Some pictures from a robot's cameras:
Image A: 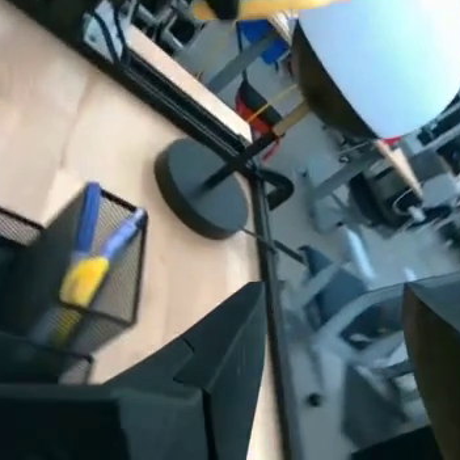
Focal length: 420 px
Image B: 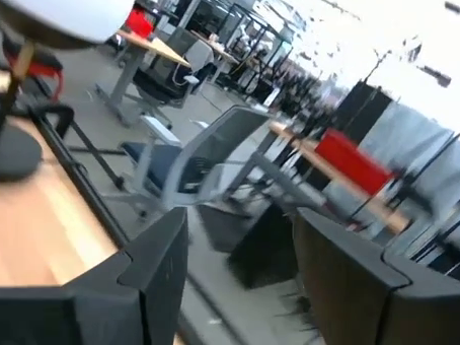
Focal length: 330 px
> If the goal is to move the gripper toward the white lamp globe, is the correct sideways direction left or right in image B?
left
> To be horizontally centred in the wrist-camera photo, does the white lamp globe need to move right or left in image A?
left
